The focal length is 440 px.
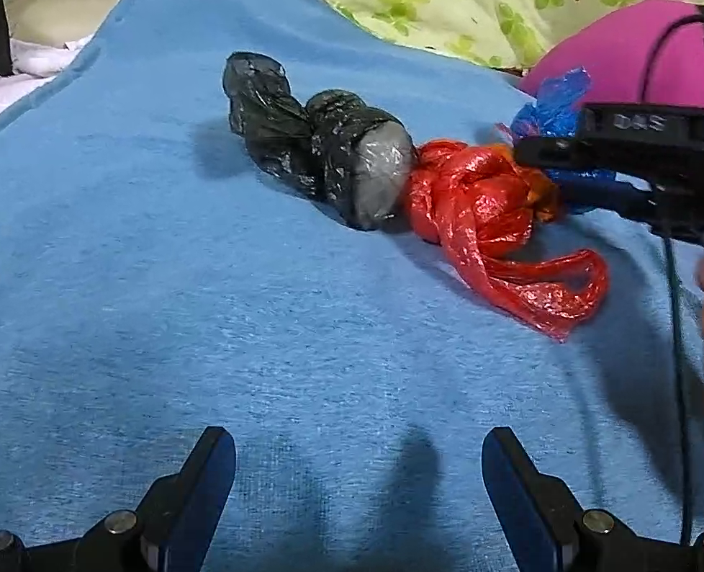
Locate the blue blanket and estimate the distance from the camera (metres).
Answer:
(141,331), 0.157 metres

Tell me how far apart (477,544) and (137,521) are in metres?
0.10

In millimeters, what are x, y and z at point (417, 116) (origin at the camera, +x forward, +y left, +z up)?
(370, -58, 152)

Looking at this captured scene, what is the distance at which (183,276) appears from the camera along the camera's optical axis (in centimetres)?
18.0

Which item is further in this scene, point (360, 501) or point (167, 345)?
point (167, 345)

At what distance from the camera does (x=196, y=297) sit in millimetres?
173

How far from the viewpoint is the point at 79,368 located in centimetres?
13.9

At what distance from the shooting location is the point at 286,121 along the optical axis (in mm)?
231

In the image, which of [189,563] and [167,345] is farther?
[167,345]

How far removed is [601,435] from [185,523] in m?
0.17

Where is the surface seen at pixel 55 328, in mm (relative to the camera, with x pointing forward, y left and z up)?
(148, 120, -15)

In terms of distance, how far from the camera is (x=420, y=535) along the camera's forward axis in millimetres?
120

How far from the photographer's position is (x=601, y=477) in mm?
144

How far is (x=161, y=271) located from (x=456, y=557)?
161 millimetres

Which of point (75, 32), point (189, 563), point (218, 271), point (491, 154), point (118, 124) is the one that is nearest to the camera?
point (189, 563)

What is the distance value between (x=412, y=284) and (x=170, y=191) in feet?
0.45

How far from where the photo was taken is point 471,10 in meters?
0.76

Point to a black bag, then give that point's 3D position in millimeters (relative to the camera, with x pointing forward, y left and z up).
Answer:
[321,150], at (233, 17, 74)

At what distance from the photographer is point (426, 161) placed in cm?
23.1
